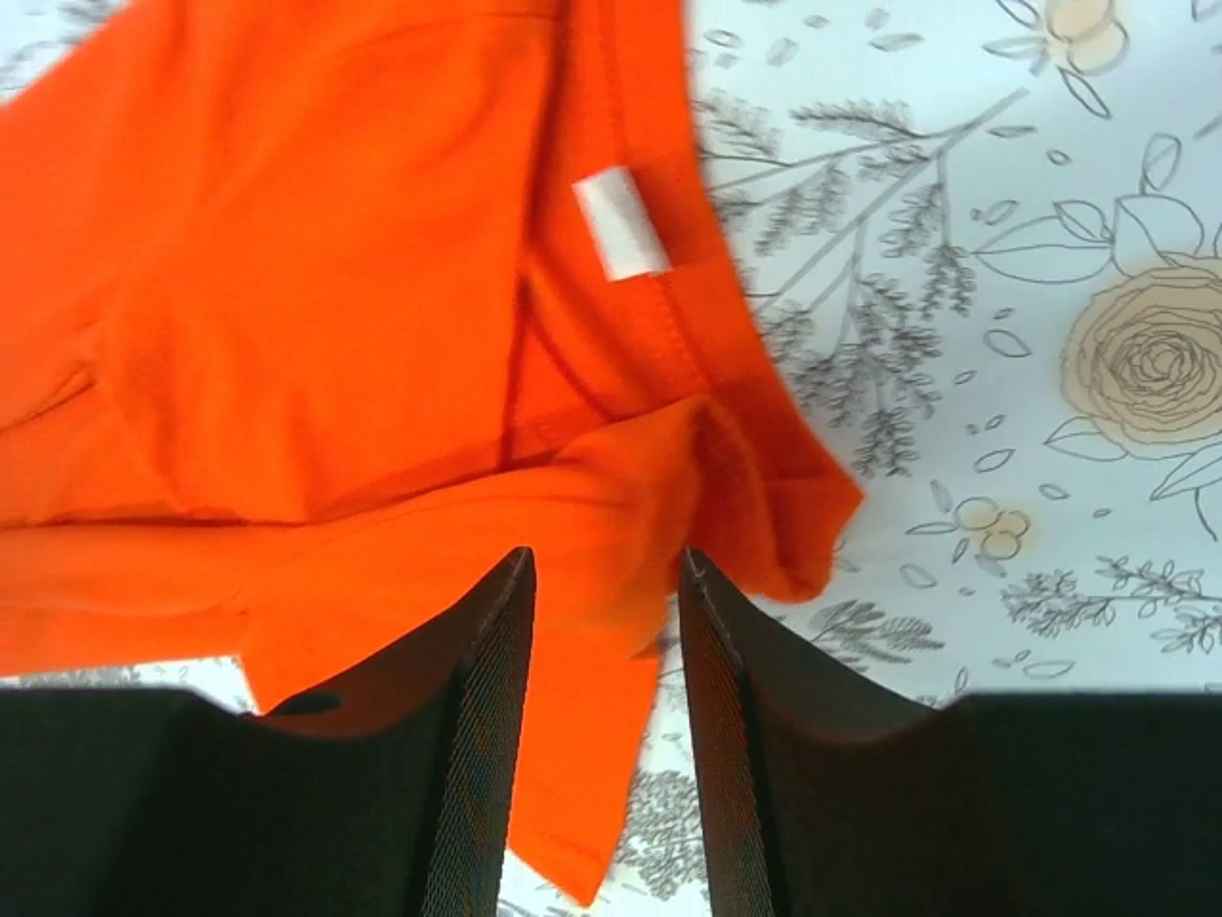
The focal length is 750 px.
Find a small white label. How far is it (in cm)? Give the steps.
Location: (625, 237)
Endpoints: (599, 174), (639, 273)
Size in the image = sqrt((639 - 599)^2 + (273 - 174)^2) = 107 px
True size ≈ 2.5 cm
Depth = focal length * true size / size in the image = 750 * 2.5 / 107 = 17.5 cm
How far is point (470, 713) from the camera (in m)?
0.082
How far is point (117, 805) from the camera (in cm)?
3.1
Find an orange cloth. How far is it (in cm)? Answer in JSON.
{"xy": [325, 358], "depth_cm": 23.8}
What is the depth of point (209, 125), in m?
0.222
